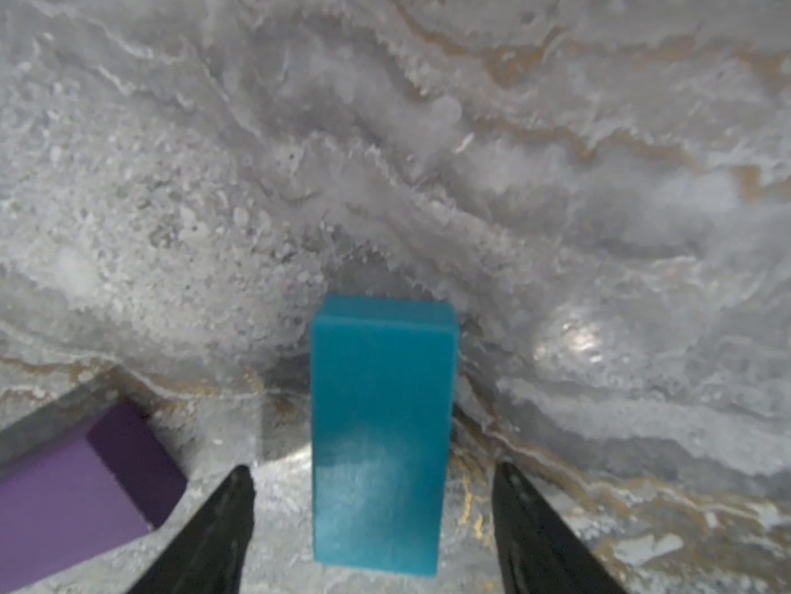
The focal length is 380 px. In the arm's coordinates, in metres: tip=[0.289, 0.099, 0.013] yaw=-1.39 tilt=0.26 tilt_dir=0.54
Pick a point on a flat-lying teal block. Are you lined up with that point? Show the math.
Flat-lying teal block: at (379, 439)
Spot straight below the gripper: (380, 488)
Error right in the image ≈ 0.001 m
Error up in the image ≈ 0.020 m
Image right, in the arm's axes = (cos(yaw), sin(yaw)) = (cos(-1.39), sin(-1.39)) = (0.180, -0.984)
Image up, in the arm's axes = (-sin(yaw), cos(yaw)) = (0.984, 0.180)
Move = error right · image right + error up · image up = 0.001 · (0.180, -0.984) + 0.020 · (0.984, 0.180) = (0.020, 0.003) m
Goal = tip + move = (0.289, 0.099) + (0.020, 0.003) = (0.309, 0.102) m
Distance to move = √(0.020² + 0.003²) = 0.02022 m
Lined up (within 0.02 m)? 0.02022 ≥ 0.02, so no
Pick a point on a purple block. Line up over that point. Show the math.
Purple block: at (56, 498)
Spot straight below the gripper: (380, 488)
Error right in the image ≈ -0.082 m
Error up in the image ≈ -0.003 m
Image right, in the arm's axes = (cos(yaw), sin(yaw)) = (cos(-1.39), sin(-1.39)) = (0.180, -0.984)
Image up, in the arm's axes = (-sin(yaw), cos(yaw)) = (0.984, 0.180)
Move = error right · image right + error up · image up = -0.082 · (0.180, -0.984) + (-0.003) · (0.984, 0.180) = (-0.018, 0.080) m
Goal = tip + move = (0.289, 0.099) + (-0.018, 0.080) = (0.271, 0.179) m
Distance to move = √((-0.018)² + 0.080²) = 0.082 m
Lined up before the move (within 0.02 m)? 0.082 ≥ 0.02, so no
